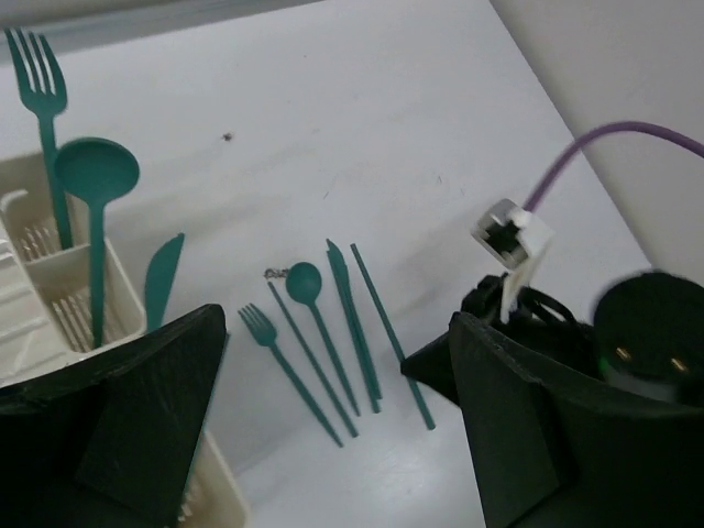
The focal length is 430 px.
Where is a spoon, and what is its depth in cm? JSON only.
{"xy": [96, 169], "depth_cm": 23.1}
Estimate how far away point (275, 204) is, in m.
0.49
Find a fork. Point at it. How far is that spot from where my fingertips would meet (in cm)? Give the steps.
Where the fingertips would meet: at (334, 316), depth: about 14.9 cm
Fork: at (257, 323), depth: about 44.5 cm
Ahead = object depth - fingertip depth = 44.5 - 14.9 = 29.6 cm
Right of the fingertips: about -9.1 cm
Down from the fingertips: about 4.1 cm
Straight-line distance = sqrt(ahead^2 + right^2 + down^2) = sqrt(29.6^2 + (-9.1)^2 + 4.1^2) = 31.2 cm
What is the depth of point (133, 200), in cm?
44.0
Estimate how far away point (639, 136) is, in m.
0.64
